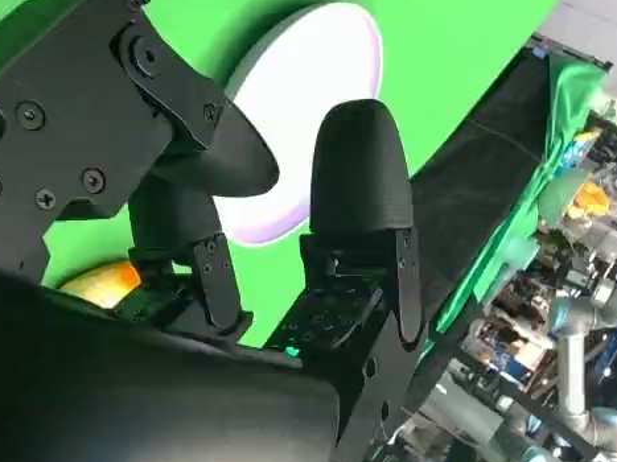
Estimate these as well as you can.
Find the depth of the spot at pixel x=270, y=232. About 17.5 inches.
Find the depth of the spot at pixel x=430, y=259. About 39.8 inches.
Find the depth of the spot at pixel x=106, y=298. About 13.0 inches.
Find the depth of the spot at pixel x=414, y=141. About 27.2 inches.
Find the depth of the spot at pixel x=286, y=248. About 21.5 inches.
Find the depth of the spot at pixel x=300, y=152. About 17.6 inches.
